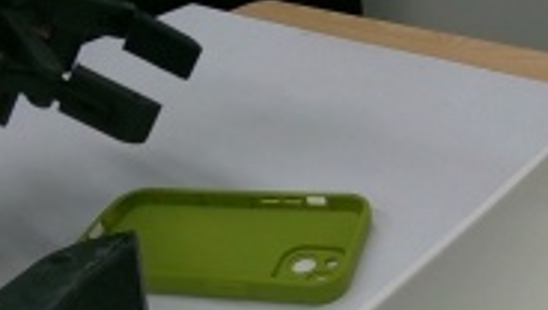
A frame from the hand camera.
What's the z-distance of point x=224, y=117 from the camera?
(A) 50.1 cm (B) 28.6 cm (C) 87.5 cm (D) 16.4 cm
(A) 50.1 cm
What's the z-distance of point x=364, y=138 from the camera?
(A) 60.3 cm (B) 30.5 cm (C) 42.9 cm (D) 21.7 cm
(C) 42.9 cm
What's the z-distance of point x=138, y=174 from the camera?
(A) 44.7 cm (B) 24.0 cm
(A) 44.7 cm
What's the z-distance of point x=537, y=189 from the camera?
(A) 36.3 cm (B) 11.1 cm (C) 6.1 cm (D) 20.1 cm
(D) 20.1 cm
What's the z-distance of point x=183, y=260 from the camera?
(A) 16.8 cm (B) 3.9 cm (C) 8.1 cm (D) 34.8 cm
(D) 34.8 cm
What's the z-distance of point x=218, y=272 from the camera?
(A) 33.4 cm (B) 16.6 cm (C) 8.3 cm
(A) 33.4 cm
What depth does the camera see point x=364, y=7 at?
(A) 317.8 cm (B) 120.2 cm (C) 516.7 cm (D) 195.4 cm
(D) 195.4 cm
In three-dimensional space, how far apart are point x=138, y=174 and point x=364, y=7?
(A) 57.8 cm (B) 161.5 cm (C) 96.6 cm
(B) 161.5 cm
